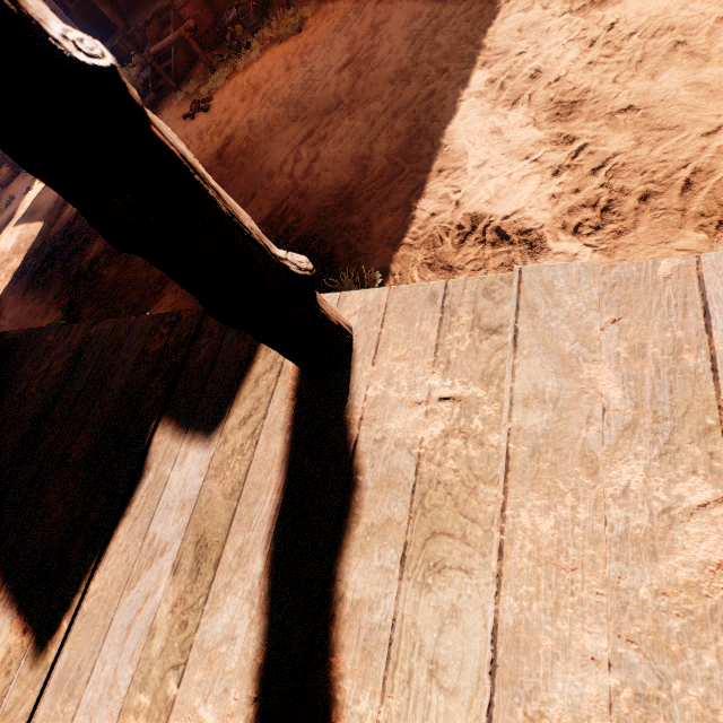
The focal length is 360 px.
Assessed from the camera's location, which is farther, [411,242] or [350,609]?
[411,242]

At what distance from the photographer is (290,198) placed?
415cm

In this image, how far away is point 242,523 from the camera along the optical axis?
1.39 metres

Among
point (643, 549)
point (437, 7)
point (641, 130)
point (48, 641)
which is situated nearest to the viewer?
point (643, 549)

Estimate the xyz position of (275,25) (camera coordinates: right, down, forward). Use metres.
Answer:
(-1.68, -6.55, 7.04)

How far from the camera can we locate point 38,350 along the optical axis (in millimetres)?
3182

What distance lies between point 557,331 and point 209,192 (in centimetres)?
108

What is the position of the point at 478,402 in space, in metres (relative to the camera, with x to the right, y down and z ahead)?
(0.38, 0.13, 1.17)

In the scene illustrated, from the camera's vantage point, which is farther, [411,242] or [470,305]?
[411,242]

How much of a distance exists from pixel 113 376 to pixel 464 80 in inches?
162

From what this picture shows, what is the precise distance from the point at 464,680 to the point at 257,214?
4.59 meters

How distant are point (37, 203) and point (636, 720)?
15773mm

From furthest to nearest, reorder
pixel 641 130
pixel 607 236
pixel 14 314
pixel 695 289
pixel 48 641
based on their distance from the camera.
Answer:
pixel 14 314 → pixel 641 130 → pixel 607 236 → pixel 48 641 → pixel 695 289

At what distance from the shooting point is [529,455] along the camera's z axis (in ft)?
3.38

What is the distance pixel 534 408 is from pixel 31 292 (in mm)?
9995

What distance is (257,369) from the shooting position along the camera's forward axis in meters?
1.74

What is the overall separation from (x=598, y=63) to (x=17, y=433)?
5288 mm

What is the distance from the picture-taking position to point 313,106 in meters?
4.96

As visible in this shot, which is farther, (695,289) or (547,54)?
(547,54)

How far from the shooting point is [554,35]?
3.23 meters

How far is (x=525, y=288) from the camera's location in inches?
49.1

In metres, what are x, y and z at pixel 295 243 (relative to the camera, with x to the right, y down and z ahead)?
(-0.69, -1.23, 3.77)

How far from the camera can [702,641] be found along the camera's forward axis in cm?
75
